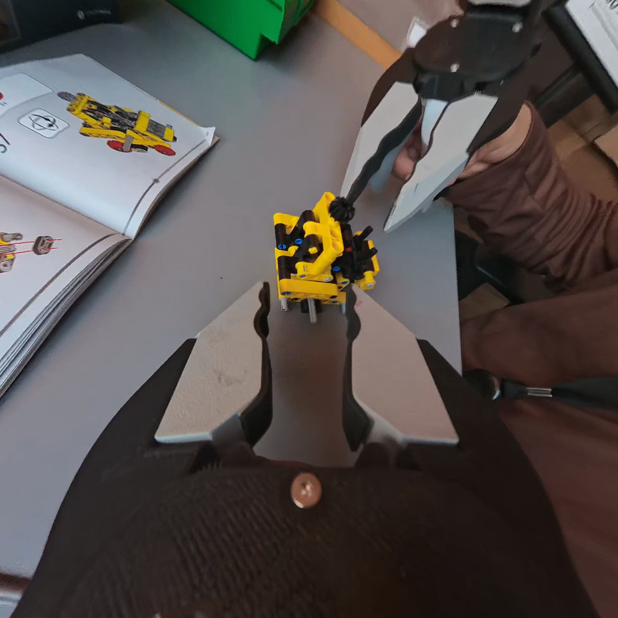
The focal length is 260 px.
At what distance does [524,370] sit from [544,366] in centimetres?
1.6

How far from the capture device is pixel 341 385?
17.7 centimetres

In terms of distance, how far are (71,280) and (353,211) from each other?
0.143 metres

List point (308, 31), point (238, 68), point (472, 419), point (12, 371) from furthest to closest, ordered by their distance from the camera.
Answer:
point (308, 31)
point (238, 68)
point (12, 371)
point (472, 419)

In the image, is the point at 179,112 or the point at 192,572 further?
the point at 179,112

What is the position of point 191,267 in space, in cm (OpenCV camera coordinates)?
(-7.4, -2.6, 16.3)

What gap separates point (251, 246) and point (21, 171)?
124 millimetres

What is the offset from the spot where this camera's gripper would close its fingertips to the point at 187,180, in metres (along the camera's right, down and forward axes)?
(-0.086, -0.077, 0.032)

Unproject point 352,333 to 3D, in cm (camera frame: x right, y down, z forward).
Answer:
(1.8, 1.0, 10.8)

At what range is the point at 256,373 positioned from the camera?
7.9 cm

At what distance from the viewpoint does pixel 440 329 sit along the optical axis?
0.239 meters

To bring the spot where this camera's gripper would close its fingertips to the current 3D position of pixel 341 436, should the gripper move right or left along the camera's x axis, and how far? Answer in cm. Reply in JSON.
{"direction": "right", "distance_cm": 2.1}

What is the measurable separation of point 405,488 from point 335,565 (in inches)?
0.71

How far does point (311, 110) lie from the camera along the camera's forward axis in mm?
280

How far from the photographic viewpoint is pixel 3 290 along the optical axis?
0.108 m

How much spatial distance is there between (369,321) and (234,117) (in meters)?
0.231

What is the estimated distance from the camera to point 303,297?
15.8cm

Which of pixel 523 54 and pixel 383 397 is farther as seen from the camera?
pixel 523 54

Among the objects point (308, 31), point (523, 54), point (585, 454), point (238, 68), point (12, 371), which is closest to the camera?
point (12, 371)

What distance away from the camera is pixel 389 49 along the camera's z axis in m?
0.383

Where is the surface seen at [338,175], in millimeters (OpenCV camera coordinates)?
(30, -133, 258)

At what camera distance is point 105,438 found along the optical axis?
2.44 inches

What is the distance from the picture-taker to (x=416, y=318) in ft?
0.759

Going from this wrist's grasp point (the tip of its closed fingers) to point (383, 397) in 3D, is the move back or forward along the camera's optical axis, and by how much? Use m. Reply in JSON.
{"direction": "back", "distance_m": 0.080}

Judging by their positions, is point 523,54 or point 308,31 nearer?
point 523,54

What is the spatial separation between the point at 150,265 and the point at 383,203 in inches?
8.91

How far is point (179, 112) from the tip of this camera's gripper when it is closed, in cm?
18.0
